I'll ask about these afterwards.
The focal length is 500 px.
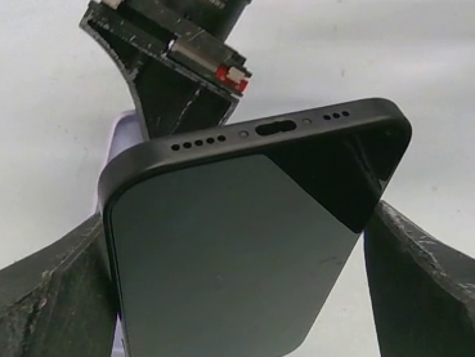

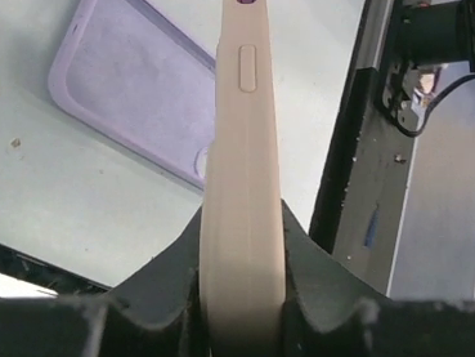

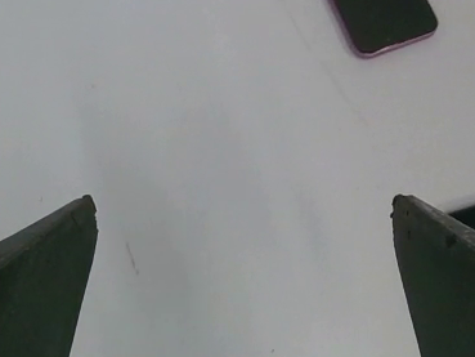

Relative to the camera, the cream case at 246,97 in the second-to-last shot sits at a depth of 106mm.
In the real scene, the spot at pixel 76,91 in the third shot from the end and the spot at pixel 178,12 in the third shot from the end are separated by 271mm, point to point.
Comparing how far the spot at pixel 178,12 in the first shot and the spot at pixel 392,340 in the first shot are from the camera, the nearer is the spot at pixel 392,340 in the first shot.
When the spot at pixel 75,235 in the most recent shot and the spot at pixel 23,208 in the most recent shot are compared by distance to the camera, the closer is the spot at pixel 75,235 in the most recent shot.
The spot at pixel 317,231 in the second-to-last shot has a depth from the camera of 435mm.
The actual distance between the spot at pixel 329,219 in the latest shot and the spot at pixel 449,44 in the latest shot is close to 168mm.
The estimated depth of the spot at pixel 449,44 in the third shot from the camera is 384mm.
